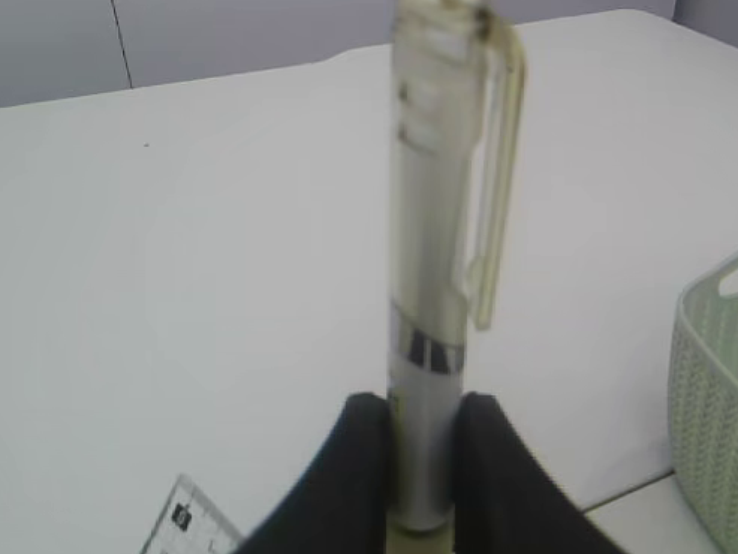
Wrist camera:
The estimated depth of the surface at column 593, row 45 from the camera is 80.1 cm.
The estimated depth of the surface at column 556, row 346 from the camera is 40.1 cm.
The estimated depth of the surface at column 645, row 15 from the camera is 88.5 cm.
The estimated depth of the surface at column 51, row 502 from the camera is 33.0 cm.
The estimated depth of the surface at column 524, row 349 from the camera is 40.0 cm.
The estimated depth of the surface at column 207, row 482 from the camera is 33.5 cm.
